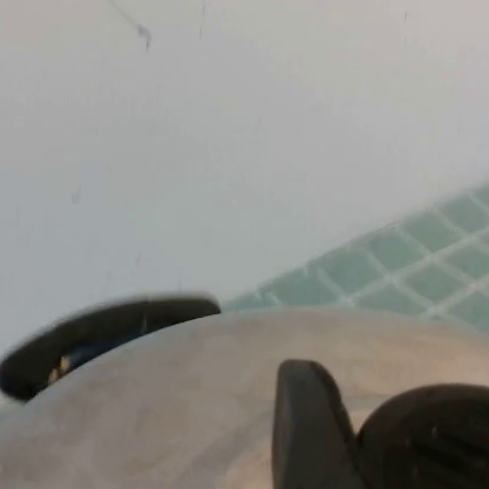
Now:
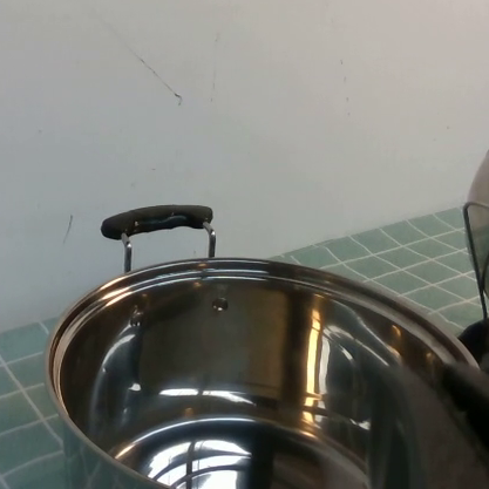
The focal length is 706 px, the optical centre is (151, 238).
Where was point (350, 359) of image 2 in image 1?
out of view
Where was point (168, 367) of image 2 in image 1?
out of view
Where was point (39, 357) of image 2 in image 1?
out of view
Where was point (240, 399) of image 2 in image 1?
out of view
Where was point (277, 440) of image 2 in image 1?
out of view
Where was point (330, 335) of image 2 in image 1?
out of view
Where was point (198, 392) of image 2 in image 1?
out of view
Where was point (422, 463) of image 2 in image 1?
on the gripper
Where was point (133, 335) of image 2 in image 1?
out of view
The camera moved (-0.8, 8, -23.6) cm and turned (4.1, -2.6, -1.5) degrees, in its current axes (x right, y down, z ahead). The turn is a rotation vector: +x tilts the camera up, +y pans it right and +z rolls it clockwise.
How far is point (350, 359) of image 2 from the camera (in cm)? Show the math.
In image 1: out of view, so can't triangulate
Estimated depth ≈ 47.8 cm
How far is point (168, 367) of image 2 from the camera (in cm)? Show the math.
In image 1: out of view, so can't triangulate
Estimated depth ≈ 50.1 cm
